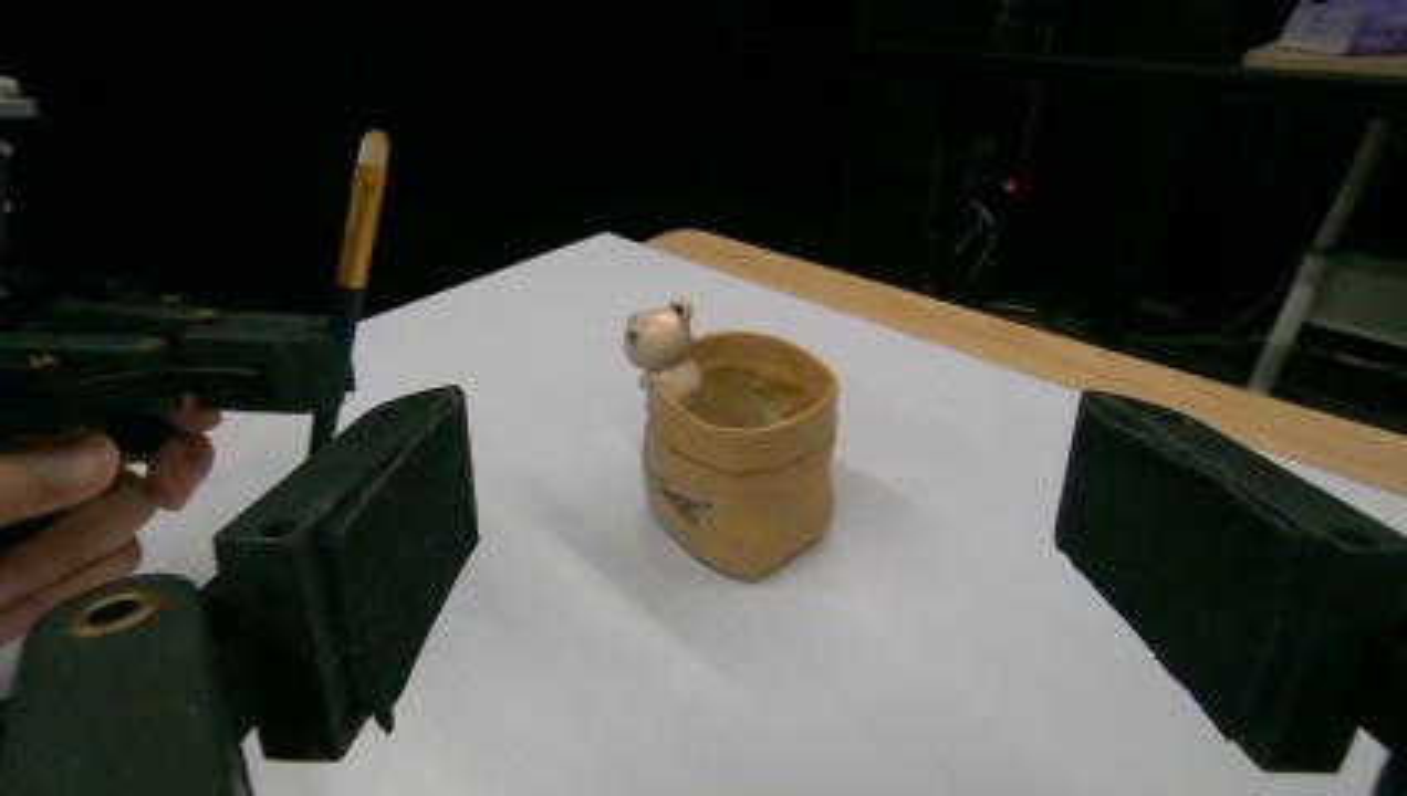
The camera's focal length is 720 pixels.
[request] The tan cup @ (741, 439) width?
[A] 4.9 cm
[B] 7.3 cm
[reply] B
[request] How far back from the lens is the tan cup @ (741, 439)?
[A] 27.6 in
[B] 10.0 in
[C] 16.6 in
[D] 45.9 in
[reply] B
